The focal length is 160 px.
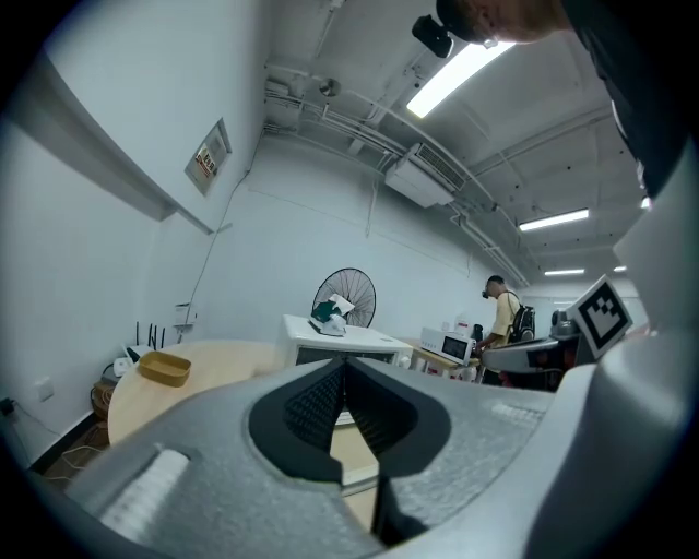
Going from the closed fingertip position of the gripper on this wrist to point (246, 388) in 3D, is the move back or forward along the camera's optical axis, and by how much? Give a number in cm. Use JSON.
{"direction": "back", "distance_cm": 4.8}

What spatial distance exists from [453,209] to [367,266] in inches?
69.83

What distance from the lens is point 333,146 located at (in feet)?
6.62

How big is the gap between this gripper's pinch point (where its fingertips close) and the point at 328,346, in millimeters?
326

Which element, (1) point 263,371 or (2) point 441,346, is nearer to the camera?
(1) point 263,371

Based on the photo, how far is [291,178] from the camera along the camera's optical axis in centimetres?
187.8

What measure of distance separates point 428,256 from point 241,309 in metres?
2.80

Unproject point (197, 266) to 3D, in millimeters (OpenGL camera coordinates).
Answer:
(-1465, 102, -1318)

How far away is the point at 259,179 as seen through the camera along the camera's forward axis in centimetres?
173.7

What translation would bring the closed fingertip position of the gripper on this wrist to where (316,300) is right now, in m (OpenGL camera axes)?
(-0.244, -0.142, -1.237)

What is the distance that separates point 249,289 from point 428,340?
2.01 m

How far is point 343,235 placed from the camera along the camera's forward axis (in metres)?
2.08

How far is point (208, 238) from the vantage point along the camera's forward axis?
1442 millimetres

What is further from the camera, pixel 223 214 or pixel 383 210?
pixel 383 210

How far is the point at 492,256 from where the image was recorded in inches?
123.44

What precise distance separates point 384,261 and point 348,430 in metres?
2.08

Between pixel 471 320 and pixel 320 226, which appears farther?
pixel 471 320

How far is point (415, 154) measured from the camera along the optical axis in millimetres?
1607

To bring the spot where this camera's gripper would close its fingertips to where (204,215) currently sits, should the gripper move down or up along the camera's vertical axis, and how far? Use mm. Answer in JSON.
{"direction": "up", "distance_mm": 619}

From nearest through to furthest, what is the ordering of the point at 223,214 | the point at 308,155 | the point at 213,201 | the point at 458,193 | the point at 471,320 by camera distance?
the point at 213,201 < the point at 223,214 < the point at 308,155 < the point at 458,193 < the point at 471,320

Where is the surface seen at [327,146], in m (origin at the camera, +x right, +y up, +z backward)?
(-0.243, 1.812, -1.935)

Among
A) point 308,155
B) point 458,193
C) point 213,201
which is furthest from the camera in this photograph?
point 458,193

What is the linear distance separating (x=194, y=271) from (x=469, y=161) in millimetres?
3760

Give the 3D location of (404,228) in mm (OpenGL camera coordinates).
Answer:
(937, 761, -2443)

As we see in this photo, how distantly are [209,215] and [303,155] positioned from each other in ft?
4.80

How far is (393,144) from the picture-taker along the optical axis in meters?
1.75

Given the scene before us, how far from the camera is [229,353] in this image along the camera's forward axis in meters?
0.65
